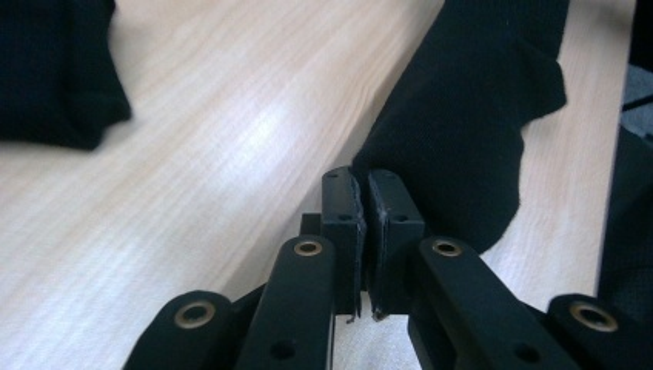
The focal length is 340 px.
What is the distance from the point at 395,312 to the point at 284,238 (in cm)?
7.0

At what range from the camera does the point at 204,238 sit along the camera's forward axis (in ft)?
0.459

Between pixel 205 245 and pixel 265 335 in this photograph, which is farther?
pixel 205 245

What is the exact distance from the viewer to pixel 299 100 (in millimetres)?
183

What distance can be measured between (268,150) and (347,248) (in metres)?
0.095

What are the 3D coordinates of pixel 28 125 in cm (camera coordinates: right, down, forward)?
(-12.5, -2.5, 13.9)

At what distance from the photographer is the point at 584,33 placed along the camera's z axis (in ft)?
0.819

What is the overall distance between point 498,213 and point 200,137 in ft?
0.440

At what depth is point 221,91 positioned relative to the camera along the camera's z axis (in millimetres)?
180

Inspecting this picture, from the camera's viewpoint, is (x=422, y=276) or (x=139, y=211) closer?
(x=422, y=276)

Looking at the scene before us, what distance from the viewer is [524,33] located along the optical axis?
17.2 cm

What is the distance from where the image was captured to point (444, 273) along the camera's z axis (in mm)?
66

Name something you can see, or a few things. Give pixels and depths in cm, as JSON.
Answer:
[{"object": "sock", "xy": [462, 116], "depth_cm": 12.8}]

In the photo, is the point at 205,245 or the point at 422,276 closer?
the point at 422,276

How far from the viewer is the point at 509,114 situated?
5.22 inches

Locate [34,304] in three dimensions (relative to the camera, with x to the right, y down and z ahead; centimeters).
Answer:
(-10.6, 4.3, 12.1)

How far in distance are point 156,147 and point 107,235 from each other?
0.046 meters

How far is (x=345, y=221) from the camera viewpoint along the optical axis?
0.268ft
